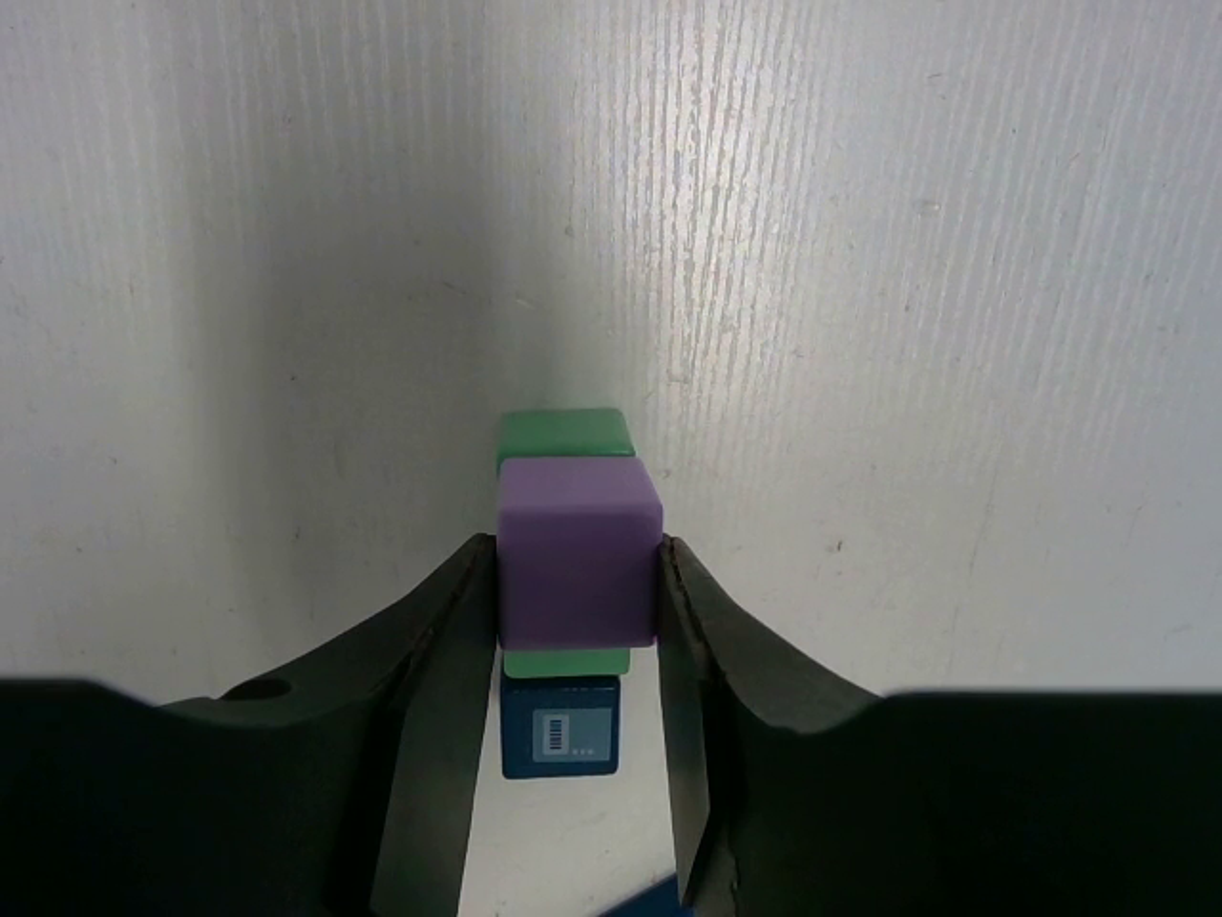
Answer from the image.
the blue block located at (558, 721) camera range (mm): 183
true width of the blue block located at (558, 721) (mm): 29
the green block located at (592, 430) depth from viewpoint (mm): 170
